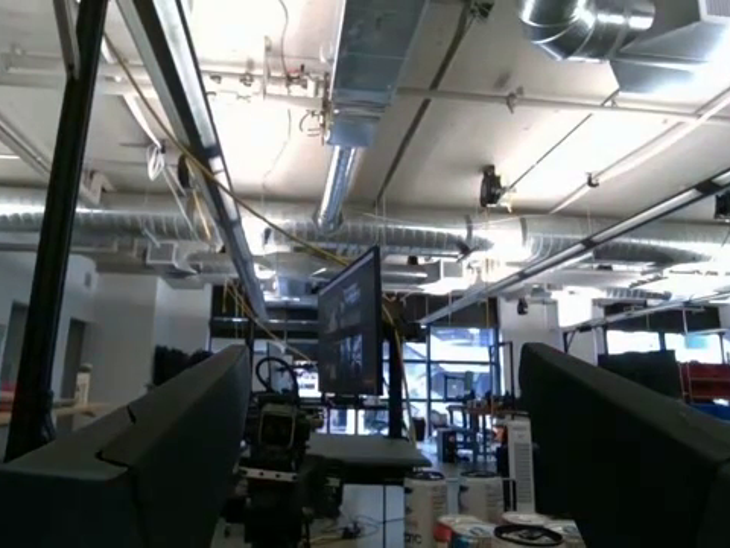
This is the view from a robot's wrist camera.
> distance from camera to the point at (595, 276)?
roughly 520.0 centimeters
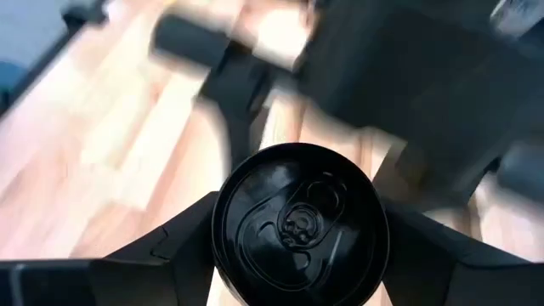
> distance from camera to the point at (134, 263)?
roughly 5.1 centimeters
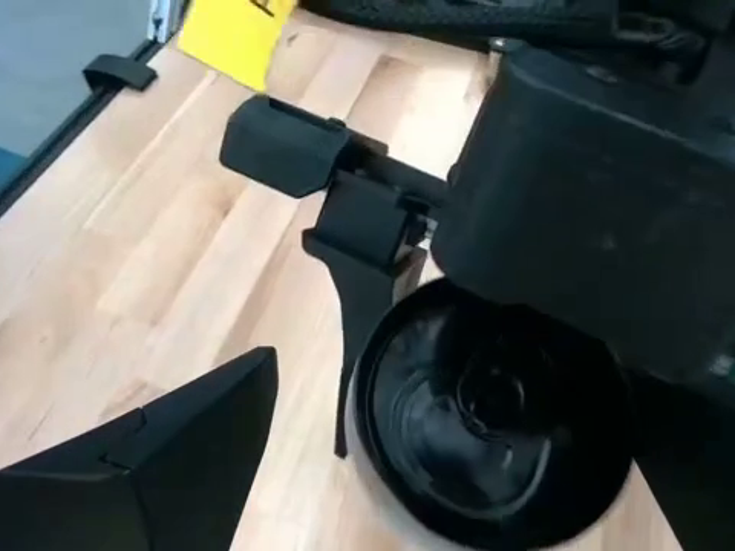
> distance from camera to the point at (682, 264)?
roughly 6.2 centimeters
